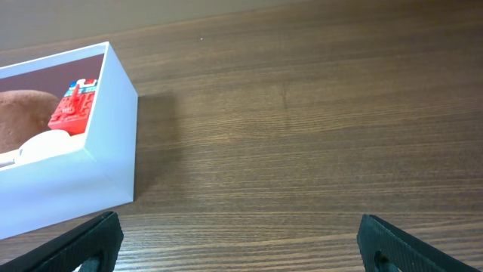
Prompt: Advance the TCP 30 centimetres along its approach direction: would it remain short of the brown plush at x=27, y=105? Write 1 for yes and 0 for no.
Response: 0

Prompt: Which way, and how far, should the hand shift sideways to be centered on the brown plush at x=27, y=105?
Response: From here, 23.3 centimetres to the left.

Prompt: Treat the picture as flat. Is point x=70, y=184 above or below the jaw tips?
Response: In the picture, point x=70, y=184 is above the jaw tips.

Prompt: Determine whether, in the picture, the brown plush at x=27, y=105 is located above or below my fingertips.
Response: The brown plush at x=27, y=105 appears above the fingertips in the picture.

